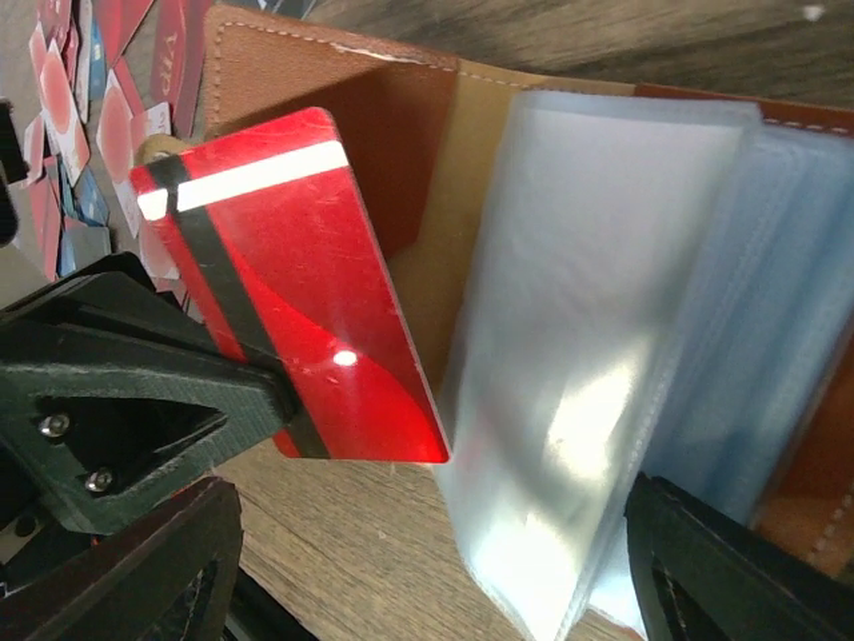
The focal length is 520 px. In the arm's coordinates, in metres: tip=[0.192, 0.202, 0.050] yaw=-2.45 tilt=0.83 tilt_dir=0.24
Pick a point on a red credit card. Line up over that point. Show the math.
Red credit card: pixel (287, 274)
Going straight down, the gripper lands at: (503, 475)
Gap right in the image ≈ -0.040 m
Gap up in the image ≈ 0.042 m
Image right, in the arm's axes = (cos(yaw), sin(yaw)) = (cos(-2.45), sin(-2.45)) = (-0.770, -0.638)
Image up, in the arm's axes = (-sin(yaw), cos(yaw)) = (0.638, -0.770)
Move = gap right × image right + gap up × image up = -0.040 × (-0.770, -0.638) + 0.042 × (0.638, -0.770) = (0.058, -0.007) m
New position = tip + move = (0.192, 0.202) + (0.058, -0.007) = (0.250, 0.195) m
Length of the move = √(0.058² + (-0.007)²) = 0.058 m
Lined up already (within 0.02 m)? 0.058 ≥ 0.02, so no
